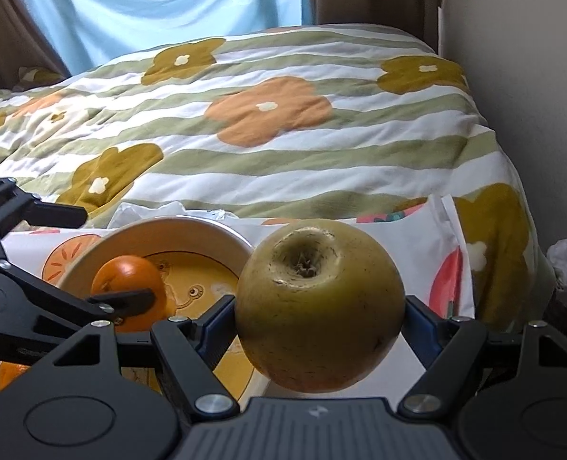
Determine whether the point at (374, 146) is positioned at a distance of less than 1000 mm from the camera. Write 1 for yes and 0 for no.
1
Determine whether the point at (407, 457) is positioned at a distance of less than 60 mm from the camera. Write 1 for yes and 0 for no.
1
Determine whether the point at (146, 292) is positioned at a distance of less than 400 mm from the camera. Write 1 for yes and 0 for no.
1
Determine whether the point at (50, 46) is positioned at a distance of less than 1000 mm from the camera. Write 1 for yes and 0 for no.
0
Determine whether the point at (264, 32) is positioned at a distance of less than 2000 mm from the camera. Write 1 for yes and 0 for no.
1
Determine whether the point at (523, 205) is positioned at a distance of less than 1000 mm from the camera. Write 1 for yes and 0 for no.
1
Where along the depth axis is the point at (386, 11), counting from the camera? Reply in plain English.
The point at (386, 11) lies at roughly 1107 mm from the camera.
